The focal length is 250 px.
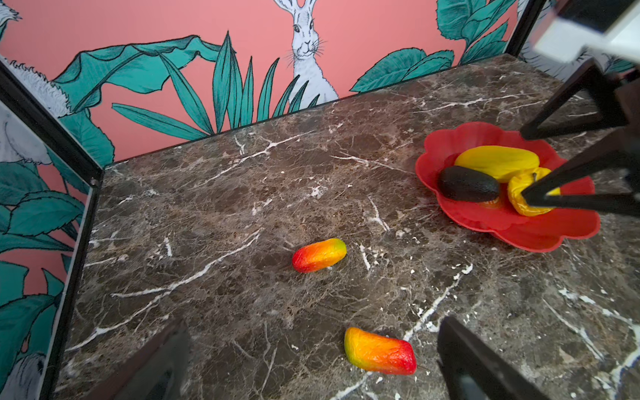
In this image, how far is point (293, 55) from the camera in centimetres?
55.6

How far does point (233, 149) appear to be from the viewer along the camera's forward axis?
0.55m

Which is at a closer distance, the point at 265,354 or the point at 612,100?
the point at 612,100

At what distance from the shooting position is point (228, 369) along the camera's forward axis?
314mm

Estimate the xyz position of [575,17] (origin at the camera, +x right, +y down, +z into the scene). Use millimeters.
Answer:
(168, -113, 165)

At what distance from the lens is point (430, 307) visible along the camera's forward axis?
347mm

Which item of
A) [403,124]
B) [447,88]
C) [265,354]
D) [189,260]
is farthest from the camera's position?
[447,88]

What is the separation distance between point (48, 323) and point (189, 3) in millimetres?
539

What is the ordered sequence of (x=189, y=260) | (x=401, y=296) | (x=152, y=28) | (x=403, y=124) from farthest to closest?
(x=403, y=124) > (x=152, y=28) > (x=189, y=260) > (x=401, y=296)

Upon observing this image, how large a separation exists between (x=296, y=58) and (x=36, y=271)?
0.59 metres

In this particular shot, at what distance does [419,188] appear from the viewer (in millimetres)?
465

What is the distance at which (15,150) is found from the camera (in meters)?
0.40

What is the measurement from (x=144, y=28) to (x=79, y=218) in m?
0.37

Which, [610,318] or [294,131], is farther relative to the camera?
[294,131]

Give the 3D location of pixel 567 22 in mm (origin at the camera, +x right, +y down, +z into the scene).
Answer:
(166, -111, 168)

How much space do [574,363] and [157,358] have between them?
0.43 metres

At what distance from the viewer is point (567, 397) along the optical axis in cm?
29.0

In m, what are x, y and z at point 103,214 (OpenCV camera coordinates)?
(-0.400, 0.025, 0.457)

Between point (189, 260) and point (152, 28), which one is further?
point (152, 28)

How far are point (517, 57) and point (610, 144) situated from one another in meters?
0.81

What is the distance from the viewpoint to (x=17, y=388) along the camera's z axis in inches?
12.65

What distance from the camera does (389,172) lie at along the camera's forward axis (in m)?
0.49

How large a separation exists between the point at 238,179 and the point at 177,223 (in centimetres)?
13.1
